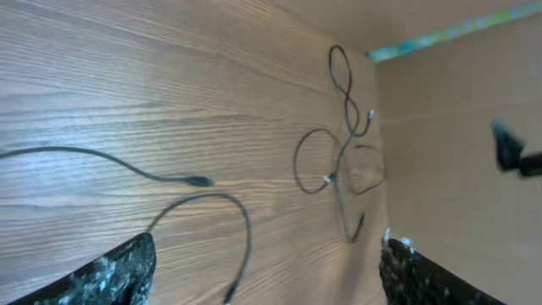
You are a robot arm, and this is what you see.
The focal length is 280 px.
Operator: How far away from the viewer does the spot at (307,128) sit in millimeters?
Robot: 645
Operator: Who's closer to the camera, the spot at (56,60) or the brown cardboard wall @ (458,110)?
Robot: spot at (56,60)
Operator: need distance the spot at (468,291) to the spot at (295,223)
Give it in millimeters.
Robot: 535
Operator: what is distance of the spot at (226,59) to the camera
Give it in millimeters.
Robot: 491
